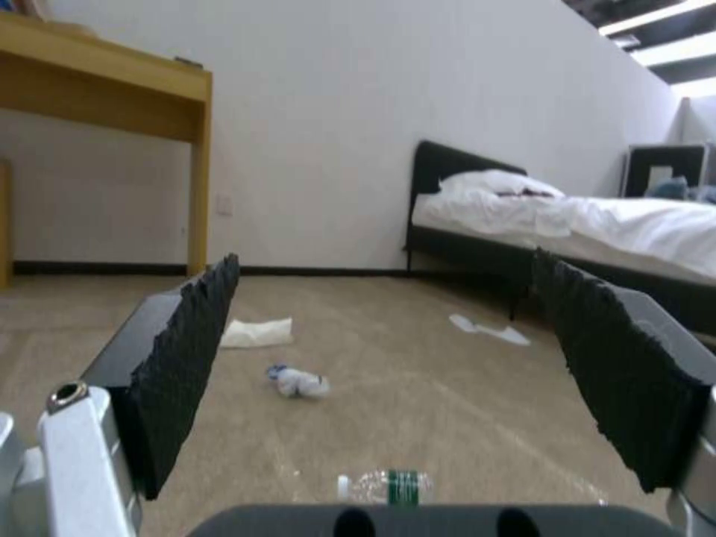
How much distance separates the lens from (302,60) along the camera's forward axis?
228.6 cm

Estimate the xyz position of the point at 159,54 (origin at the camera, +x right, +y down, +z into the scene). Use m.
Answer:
(-1.034, -0.841, 1.877)

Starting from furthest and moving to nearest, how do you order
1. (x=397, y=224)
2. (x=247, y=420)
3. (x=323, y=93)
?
(x=397, y=224)
(x=323, y=93)
(x=247, y=420)

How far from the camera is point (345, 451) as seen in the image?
2.703 feet

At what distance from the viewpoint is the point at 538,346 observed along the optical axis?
1686mm

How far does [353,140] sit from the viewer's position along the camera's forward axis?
8.321ft

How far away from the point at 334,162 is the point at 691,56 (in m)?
5.902

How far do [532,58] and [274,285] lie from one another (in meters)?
2.953

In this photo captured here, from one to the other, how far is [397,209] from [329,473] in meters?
2.178

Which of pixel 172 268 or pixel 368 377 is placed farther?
pixel 172 268

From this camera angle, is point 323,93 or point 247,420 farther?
point 323,93

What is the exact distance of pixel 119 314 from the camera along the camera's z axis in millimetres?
1400

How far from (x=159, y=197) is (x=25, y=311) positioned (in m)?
0.795

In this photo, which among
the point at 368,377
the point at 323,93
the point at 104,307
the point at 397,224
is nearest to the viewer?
the point at 368,377

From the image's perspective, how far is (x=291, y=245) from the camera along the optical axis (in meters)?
2.369

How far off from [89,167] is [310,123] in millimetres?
1221

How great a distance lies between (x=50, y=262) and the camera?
1747mm

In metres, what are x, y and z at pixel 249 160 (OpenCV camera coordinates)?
(-0.656, -0.490, 2.182)

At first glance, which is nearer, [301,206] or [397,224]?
[301,206]

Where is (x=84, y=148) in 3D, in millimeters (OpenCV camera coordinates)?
(-1358, -449, 1787)

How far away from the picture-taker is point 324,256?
2.502 meters

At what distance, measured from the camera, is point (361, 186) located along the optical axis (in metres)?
2.607

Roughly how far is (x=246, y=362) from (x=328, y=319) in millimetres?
560
